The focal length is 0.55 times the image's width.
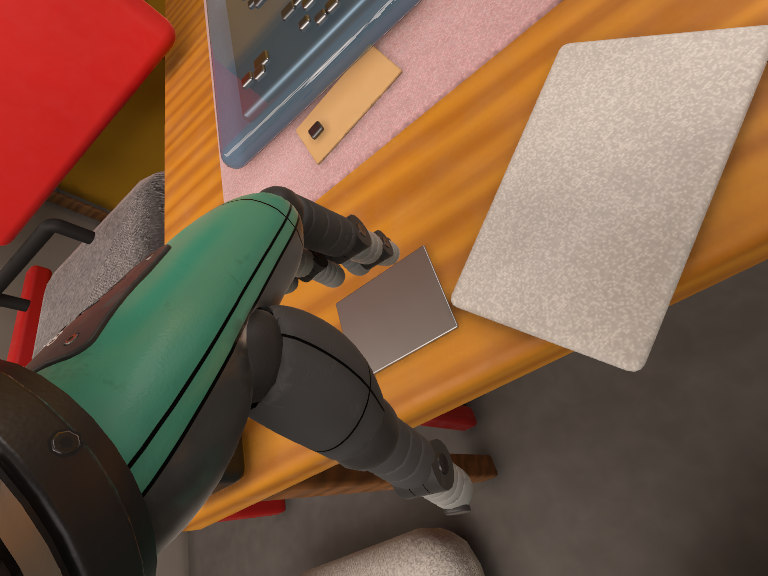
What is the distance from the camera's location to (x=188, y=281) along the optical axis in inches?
3.59

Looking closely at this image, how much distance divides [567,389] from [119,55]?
1141 millimetres

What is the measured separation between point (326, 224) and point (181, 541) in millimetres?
1772

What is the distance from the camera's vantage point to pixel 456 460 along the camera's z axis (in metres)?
0.86

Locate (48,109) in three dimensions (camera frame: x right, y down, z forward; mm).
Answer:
(-669, -356, 857)

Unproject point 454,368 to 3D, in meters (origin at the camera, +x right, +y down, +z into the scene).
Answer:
(0.050, 0.058, 0.307)

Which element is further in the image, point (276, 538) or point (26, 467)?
point (276, 538)

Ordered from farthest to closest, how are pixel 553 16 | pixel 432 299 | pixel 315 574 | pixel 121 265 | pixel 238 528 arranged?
1. pixel 238 528
2. pixel 315 574
3. pixel 121 265
4. pixel 553 16
5. pixel 432 299

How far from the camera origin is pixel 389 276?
1.198ft

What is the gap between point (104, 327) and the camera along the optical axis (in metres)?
0.08

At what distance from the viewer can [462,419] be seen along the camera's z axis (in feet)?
3.25

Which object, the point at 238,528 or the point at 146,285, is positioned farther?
the point at 238,528

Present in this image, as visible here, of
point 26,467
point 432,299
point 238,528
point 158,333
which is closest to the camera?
point 26,467

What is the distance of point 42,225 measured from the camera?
0.69 m

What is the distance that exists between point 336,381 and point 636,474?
964mm

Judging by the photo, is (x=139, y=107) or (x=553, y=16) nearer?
(x=553, y=16)

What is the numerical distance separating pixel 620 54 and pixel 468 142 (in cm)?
12.0

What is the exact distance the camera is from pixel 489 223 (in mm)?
314

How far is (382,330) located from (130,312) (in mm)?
274

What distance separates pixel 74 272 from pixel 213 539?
3.499ft

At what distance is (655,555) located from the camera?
79.2 cm

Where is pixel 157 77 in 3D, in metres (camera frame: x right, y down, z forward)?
(-0.841, -0.782, 1.596)

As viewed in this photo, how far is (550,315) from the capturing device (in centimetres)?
26.8
